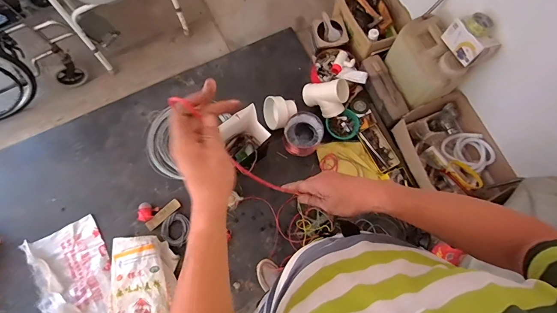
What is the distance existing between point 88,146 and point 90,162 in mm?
94

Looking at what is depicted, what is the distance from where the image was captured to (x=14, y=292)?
1.360 meters

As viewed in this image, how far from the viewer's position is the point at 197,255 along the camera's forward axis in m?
0.381

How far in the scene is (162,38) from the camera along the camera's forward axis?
1.731 meters

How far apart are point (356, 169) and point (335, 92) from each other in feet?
1.311

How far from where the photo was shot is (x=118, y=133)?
1.629 m

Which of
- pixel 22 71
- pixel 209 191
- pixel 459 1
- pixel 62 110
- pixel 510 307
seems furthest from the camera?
pixel 62 110

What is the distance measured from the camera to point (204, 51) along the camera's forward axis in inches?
71.75

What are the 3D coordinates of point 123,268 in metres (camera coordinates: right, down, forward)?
(-0.681, 0.491, 1.375)

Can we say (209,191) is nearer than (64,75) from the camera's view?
Yes

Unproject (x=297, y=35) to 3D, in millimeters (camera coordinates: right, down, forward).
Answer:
(112, -712, 1840)

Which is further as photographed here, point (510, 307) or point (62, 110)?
point (62, 110)

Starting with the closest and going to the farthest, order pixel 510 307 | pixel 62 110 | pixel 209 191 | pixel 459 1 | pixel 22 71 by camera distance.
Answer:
pixel 510 307, pixel 209 191, pixel 459 1, pixel 22 71, pixel 62 110

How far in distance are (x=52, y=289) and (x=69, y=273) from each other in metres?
0.085

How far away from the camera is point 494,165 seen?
1433 mm

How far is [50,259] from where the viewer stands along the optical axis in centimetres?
143.0

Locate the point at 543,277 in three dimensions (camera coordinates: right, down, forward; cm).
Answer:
(31.1, 14.2, 36.7)

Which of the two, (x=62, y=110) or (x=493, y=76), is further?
(x=62, y=110)

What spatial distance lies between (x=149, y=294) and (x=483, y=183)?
1586mm

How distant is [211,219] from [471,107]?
5.064 ft

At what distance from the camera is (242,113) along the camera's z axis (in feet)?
4.289

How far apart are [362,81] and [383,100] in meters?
0.145

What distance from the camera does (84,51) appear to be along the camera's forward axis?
158.2 cm
